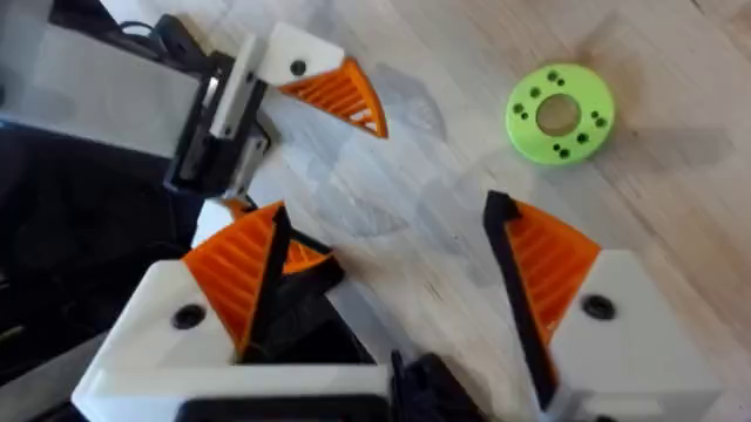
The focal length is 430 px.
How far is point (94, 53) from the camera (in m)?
0.232
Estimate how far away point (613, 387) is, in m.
0.084
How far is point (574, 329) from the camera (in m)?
0.097
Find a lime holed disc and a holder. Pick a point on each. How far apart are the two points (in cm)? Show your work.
Lime holed disc: pixel (560, 113), depth ≈ 39.1 cm
Holder: pixel (534, 134), depth ≈ 38.6 cm
Difference in the image plane ≈ 3.2 cm
Depth difference = 39.1 - 38.6 = 0.5 cm
Straight-line distance = sqrt(difference in the image plane^2 + depth difference^2) = sqrt(3.2^2 + 0.5^2) = 3.2 cm
